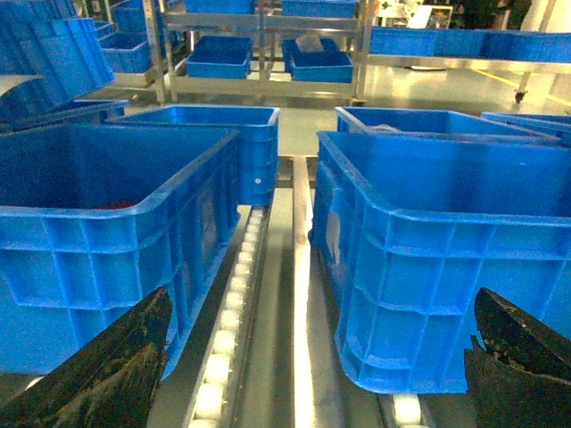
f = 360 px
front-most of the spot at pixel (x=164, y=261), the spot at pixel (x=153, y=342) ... the spot at pixel (x=153, y=342)
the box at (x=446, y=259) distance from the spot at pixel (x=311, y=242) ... 31.6cm
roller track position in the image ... (x=233, y=312)
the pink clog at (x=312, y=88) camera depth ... no pink clog in view
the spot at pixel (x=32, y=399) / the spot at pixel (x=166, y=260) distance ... 24.3cm
